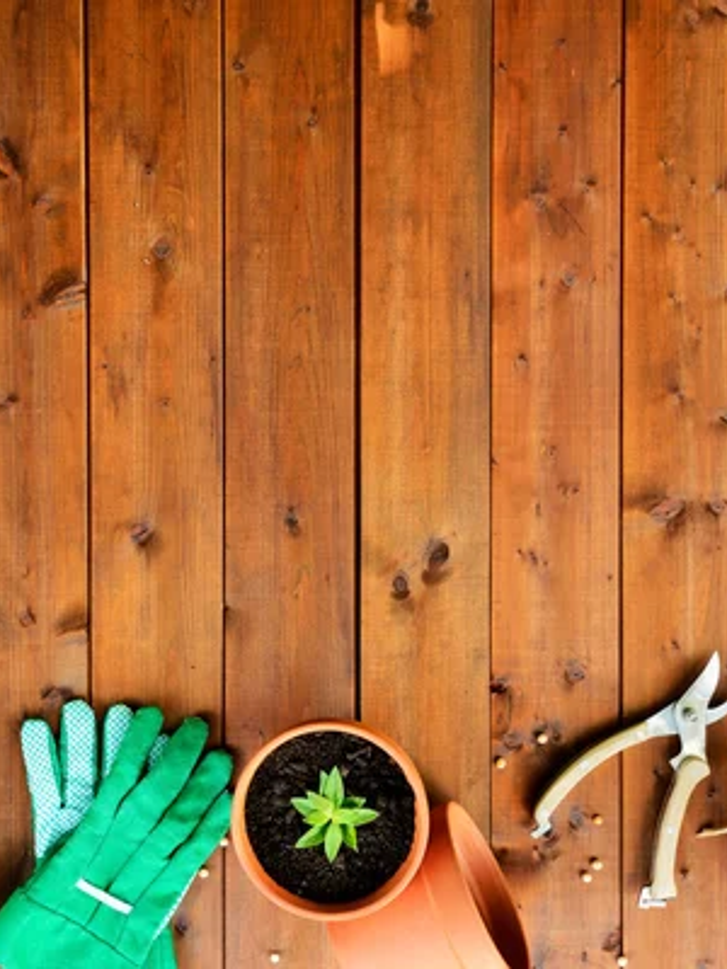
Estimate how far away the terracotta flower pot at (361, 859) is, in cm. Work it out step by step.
Opposite edges: (329, 720), (329, 922)
Actual size: about 17.6 cm
Size in pixels = 922 - 720 = 202 px
Focal length: about 1150 px
Distance from the camera = focal length * actual size / size in pixels = 1150 * 17.6 / 202 = 100.2 cm
